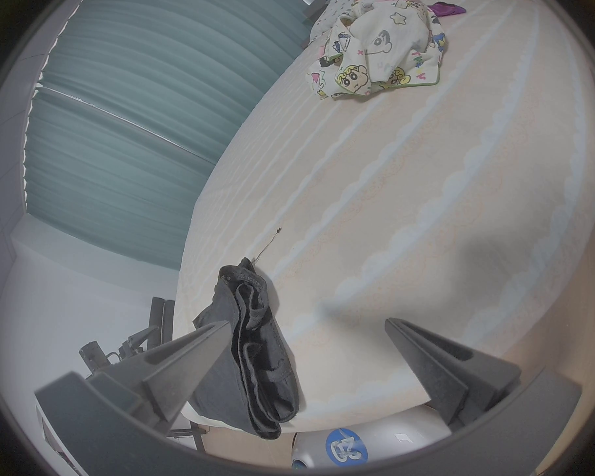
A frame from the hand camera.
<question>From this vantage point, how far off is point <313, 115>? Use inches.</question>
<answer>about 11.1 in</answer>
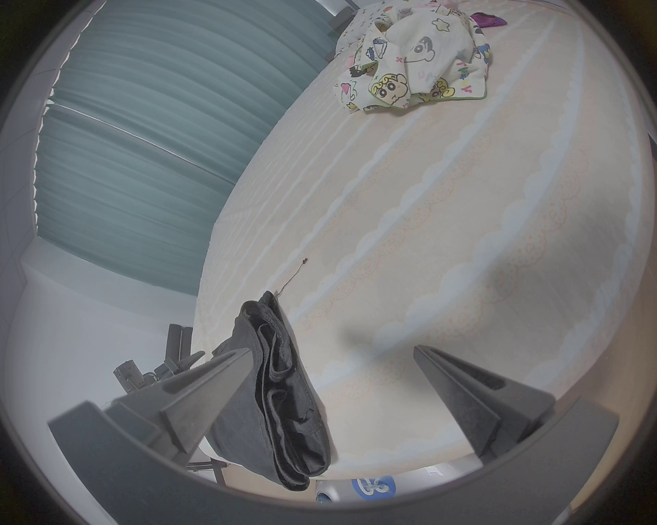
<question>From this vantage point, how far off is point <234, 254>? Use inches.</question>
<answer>about 18.2 in</answer>
